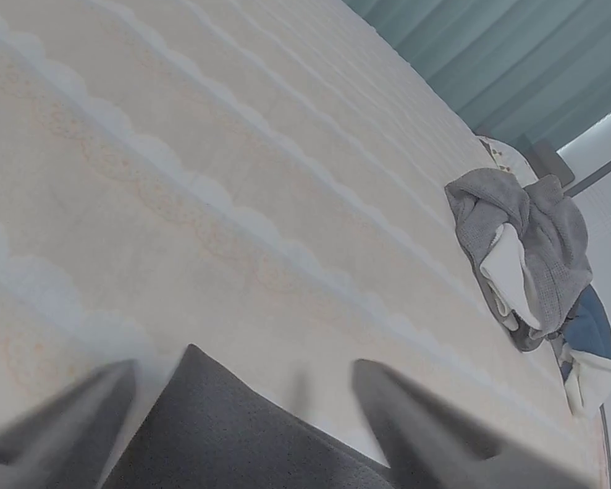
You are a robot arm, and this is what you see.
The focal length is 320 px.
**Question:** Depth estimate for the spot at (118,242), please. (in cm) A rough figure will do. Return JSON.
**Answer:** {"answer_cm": 10}

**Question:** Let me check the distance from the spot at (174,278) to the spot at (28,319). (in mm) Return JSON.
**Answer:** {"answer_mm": 51}

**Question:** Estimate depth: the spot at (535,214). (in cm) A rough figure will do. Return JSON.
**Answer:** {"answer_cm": 37}

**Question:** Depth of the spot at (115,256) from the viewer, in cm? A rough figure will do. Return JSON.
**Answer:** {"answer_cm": 10}

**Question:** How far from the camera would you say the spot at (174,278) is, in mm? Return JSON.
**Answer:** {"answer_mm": 109}

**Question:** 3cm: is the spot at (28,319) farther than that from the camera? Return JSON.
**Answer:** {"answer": true}

